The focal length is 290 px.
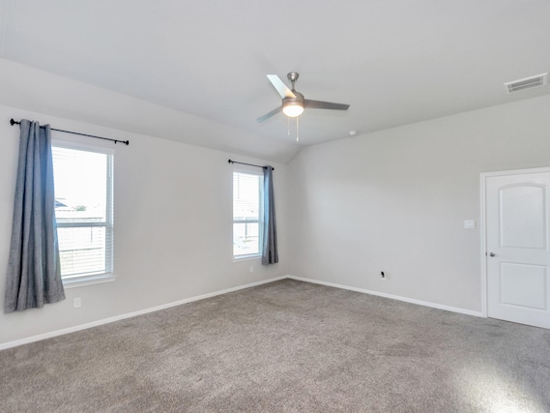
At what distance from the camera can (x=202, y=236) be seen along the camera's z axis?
16.6ft

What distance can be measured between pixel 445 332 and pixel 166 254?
398 cm

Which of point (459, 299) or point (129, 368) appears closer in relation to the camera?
point (129, 368)

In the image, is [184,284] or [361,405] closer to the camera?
[361,405]

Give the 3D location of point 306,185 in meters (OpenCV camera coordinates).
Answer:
(0.69, -0.46, 6.35)

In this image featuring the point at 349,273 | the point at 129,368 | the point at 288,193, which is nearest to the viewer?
the point at 129,368

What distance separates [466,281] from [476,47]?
10.4ft

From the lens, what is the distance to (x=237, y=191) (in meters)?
5.75

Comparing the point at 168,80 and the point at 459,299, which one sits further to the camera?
the point at 459,299

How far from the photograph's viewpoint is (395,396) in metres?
2.35

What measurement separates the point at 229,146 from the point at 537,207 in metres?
4.59

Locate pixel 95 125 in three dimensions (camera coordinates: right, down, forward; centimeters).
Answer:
(-238, -107, 383)

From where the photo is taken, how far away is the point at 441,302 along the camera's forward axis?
4.52 meters

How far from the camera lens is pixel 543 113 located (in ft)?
12.3

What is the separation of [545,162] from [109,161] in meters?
5.72

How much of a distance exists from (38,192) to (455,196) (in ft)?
18.0

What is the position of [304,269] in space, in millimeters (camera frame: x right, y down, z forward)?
(649, 1371, 6378)

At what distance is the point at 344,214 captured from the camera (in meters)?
5.72

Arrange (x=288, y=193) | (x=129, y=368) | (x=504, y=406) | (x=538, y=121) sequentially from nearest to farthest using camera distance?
(x=504, y=406) < (x=129, y=368) < (x=538, y=121) < (x=288, y=193)

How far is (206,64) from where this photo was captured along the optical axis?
9.40 ft

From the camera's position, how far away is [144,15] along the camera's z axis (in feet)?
7.07

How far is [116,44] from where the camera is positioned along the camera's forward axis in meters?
2.49

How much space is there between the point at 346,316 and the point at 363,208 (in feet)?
6.88
